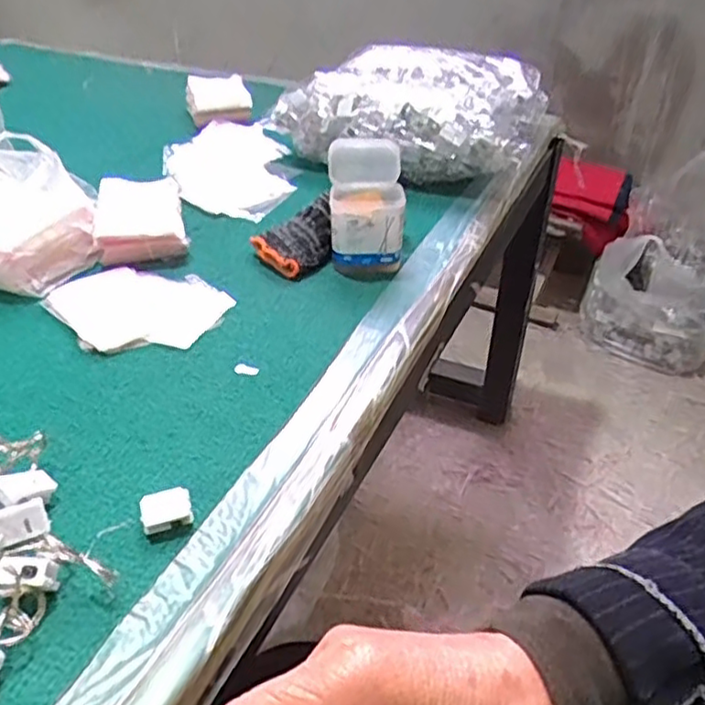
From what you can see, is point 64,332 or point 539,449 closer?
point 64,332

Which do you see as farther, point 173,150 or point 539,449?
point 539,449

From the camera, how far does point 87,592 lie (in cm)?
35.1

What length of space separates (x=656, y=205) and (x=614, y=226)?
9.4cm

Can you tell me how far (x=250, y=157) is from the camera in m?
0.843

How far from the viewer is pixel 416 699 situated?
0.688ft

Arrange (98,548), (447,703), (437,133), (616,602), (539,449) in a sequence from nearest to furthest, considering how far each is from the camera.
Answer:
(447,703), (616,602), (98,548), (437,133), (539,449)

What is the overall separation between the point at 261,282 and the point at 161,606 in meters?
0.329

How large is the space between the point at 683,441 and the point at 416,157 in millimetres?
865

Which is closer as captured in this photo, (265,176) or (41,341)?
(41,341)

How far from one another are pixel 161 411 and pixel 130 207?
274 millimetres

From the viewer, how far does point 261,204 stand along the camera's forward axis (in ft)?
2.393

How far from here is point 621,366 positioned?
1495 millimetres

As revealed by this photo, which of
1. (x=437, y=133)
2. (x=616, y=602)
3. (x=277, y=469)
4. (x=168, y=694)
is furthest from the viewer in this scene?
(x=437, y=133)

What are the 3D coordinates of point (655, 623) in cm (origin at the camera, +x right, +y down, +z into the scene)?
(10.9, 9.7, 24.3)

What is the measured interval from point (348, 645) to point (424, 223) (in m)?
0.549

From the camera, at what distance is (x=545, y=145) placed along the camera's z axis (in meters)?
0.984

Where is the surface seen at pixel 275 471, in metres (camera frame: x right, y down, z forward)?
(-0.049, 0.074, 0.425)

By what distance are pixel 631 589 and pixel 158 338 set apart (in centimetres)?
38.9

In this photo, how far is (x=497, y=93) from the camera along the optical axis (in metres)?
0.821

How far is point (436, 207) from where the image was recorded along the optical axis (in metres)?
0.738

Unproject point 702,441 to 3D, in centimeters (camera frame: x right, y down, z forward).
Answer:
(66.9, 17.0, 129.2)

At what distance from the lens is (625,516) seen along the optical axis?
1.150 m
